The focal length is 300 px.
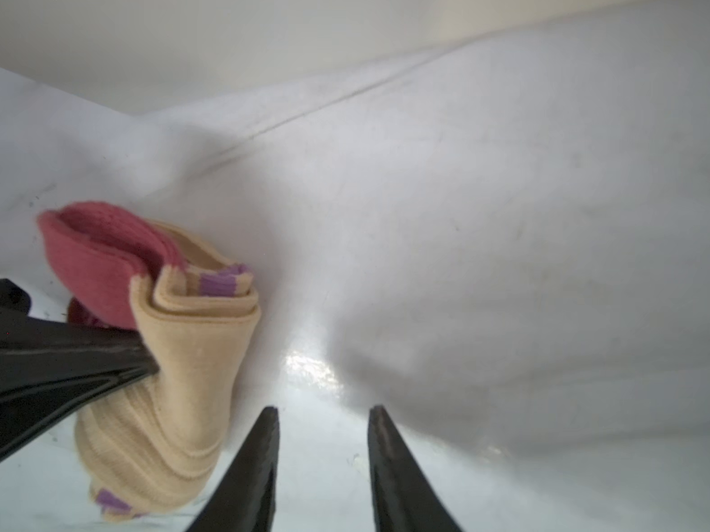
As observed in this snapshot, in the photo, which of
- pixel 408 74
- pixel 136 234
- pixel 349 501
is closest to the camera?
pixel 136 234

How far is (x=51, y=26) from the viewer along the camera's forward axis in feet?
0.231

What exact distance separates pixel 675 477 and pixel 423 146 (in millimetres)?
121

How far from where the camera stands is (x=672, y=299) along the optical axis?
0.100 m

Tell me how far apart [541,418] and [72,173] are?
230 millimetres

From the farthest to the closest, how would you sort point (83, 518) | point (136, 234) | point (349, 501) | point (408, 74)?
point (83, 518), point (349, 501), point (408, 74), point (136, 234)

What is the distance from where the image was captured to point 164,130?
12.6 cm

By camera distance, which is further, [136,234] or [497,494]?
[497,494]

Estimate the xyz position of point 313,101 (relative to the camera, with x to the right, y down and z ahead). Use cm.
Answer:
(-1.6, -5.8, 11.1)

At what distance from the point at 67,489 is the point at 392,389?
206 millimetres

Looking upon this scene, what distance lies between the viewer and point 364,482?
127 mm

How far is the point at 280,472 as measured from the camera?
0.135 metres

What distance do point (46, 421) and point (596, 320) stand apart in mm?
191

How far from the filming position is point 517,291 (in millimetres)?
107

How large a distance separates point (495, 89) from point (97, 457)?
17.8 cm

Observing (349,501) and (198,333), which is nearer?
(198,333)

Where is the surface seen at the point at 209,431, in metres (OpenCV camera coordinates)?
(-0.053, 0.055, 0.106)

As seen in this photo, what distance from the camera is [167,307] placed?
8.3 centimetres

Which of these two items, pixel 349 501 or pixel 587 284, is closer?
pixel 587 284

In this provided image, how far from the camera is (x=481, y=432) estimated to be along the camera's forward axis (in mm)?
115

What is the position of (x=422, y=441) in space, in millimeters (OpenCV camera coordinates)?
(24, 61, 120)

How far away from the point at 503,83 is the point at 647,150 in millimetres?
44

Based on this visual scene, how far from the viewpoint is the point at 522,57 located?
0.098 m
